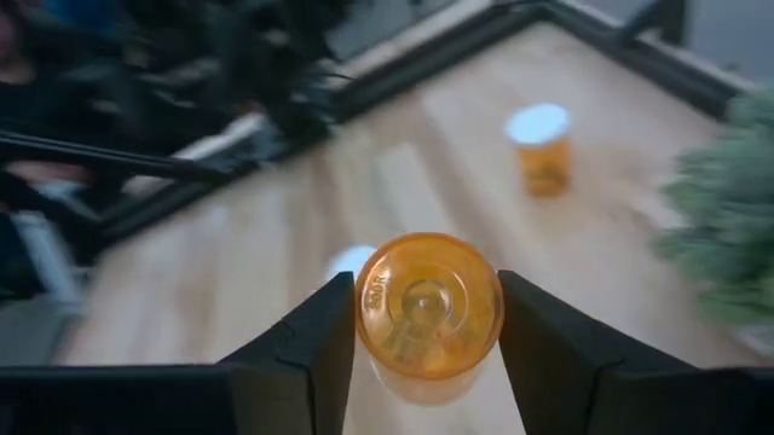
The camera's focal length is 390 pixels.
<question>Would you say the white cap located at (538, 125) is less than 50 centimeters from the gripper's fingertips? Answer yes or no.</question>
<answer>Yes.</answer>
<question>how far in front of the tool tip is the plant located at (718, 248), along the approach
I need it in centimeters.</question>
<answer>Around 5.6 centimeters.</answer>
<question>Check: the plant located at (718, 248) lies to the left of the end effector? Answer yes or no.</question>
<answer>No.</answer>
